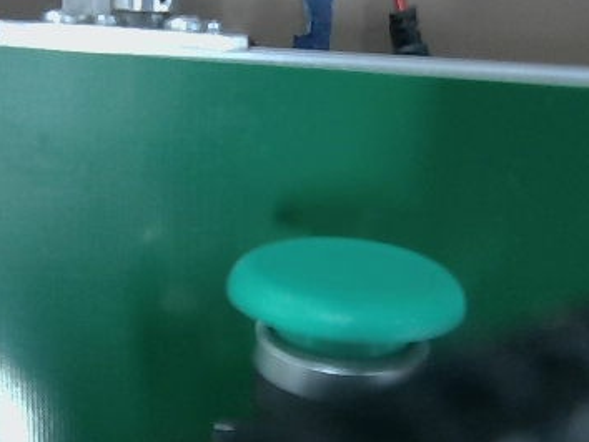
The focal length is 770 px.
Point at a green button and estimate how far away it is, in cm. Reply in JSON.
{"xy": [340, 296], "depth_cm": 12.9}
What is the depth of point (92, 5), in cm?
17.4
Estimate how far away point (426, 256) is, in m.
0.15
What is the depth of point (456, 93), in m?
0.14
